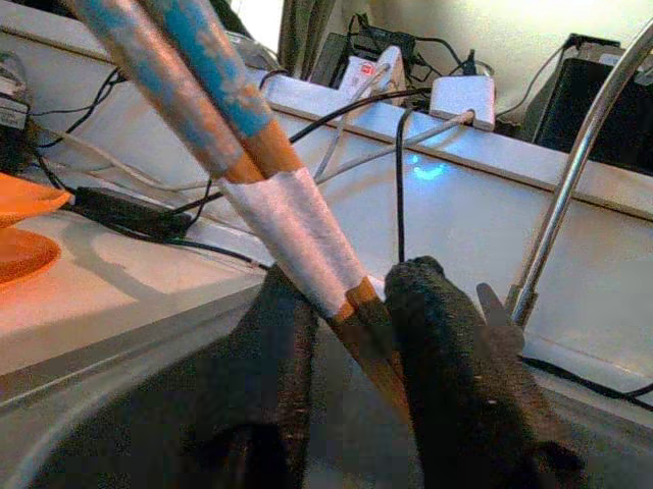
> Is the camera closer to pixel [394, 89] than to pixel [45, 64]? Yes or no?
yes
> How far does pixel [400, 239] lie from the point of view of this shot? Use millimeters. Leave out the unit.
410
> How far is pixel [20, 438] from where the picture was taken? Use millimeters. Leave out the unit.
149
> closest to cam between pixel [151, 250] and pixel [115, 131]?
pixel [151, 250]
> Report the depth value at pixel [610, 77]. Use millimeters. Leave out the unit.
363
